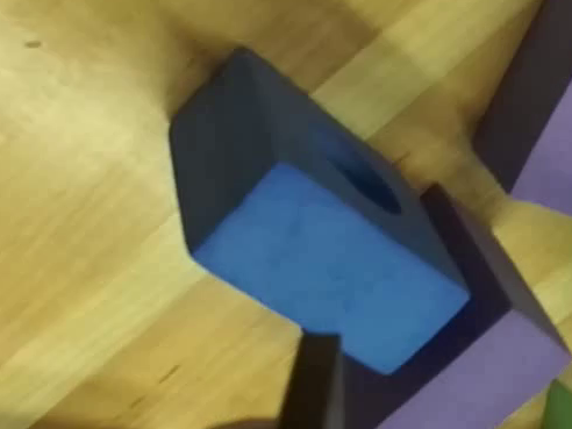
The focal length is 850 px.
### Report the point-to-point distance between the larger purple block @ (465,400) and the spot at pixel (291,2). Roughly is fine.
~0.14 metres

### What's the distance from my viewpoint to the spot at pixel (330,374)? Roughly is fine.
~0.14 metres

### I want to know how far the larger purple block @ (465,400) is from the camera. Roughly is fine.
~0.26 metres

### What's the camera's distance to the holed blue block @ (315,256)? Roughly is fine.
~0.23 metres

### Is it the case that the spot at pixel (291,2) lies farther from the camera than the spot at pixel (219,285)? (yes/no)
no

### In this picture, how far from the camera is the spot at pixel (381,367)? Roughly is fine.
~0.25 metres

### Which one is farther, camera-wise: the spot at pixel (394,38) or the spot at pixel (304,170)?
the spot at pixel (394,38)

